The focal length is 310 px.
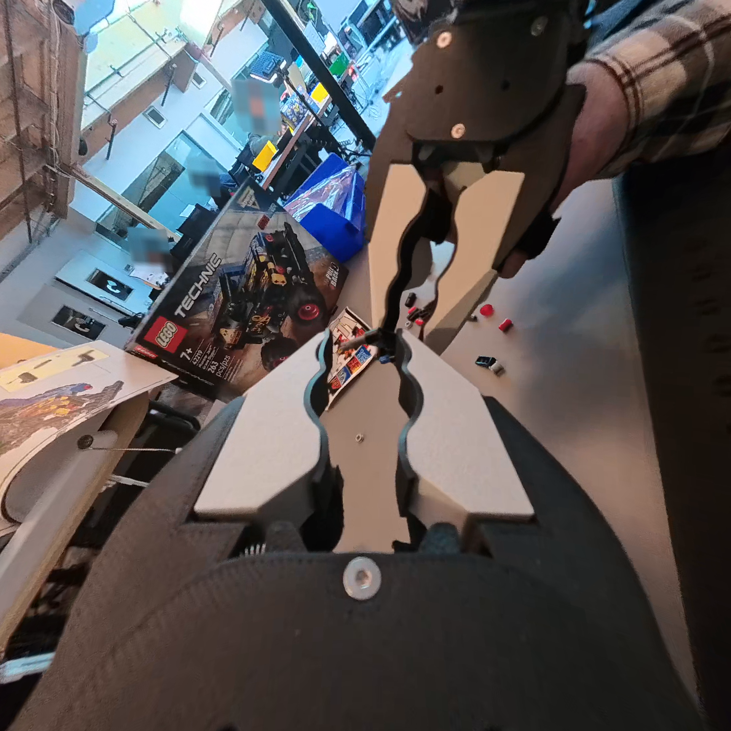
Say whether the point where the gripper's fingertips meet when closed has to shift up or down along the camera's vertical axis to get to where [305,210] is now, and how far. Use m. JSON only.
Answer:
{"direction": "up", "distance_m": 0.277}

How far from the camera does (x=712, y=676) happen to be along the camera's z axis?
0.347 ft

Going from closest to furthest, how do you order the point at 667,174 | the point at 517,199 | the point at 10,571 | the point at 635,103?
the point at 517,199 < the point at 635,103 < the point at 667,174 < the point at 10,571

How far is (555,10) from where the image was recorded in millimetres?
119

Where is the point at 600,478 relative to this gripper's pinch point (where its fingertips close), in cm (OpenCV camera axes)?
(12.4, 7.5, 1.0)

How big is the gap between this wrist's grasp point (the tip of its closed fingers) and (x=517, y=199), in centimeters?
8.9

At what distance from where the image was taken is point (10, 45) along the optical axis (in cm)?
320.9

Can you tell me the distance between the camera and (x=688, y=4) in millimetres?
150

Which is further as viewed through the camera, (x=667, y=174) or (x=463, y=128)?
(x=667, y=174)

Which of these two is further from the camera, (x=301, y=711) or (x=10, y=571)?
(x=10, y=571)

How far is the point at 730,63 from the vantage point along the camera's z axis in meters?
0.147

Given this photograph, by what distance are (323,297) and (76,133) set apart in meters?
6.600

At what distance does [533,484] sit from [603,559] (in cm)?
1.6

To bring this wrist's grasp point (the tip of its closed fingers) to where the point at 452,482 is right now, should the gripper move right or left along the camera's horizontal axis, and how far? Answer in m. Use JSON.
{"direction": "right", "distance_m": 0.019}

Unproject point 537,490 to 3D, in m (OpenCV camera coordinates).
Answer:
(0.037, 0.027, 0.067)

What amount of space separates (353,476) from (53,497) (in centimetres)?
23.5

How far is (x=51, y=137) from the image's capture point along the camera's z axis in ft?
14.978

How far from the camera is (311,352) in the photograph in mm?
115

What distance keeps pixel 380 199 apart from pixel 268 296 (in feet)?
0.886

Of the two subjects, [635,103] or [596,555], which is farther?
[635,103]

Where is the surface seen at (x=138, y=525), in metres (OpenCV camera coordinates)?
(-0.045, 0.031, 0.060)

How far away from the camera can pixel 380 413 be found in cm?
29.7

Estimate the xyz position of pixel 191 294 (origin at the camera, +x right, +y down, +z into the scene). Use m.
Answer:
(-0.191, -0.077, 0.336)

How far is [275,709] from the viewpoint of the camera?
0.037 metres

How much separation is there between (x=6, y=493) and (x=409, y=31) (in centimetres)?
194.0

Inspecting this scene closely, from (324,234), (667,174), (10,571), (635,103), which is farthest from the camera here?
(324,234)

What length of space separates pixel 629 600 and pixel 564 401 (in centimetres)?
16.4
